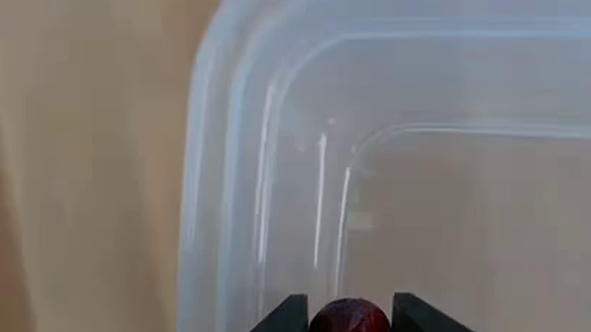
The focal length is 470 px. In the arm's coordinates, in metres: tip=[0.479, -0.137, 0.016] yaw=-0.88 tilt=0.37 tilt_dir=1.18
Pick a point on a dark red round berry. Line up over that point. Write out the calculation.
Dark red round berry: at (348, 331)
Going straight down, the gripper lands at: (351, 316)
Gap right in the image ≈ 0.001 m
Gap up in the image ≈ -0.001 m
Image right, in the arm's axes = (cos(yaw), sin(yaw)) = (cos(-0.88), sin(-0.88)) = (0.637, -0.771)
Image up, in the arm's axes = (-sin(yaw), cos(yaw)) = (0.771, 0.637)
Move = gap right × image right + gap up × image up = 0.001 × (0.637, -0.771) + (-0.001) × (0.771, 0.637) = (0.000, -0.001) m
Target = tip + move = (0.479, -0.137) + (0.000, -0.001) = (0.479, -0.138) m
Distance to move = √(0.000² + (-0.001)²) = 0.001 m
Already lined up (within 0.02 m)? 0.001 < 0.02, so yes
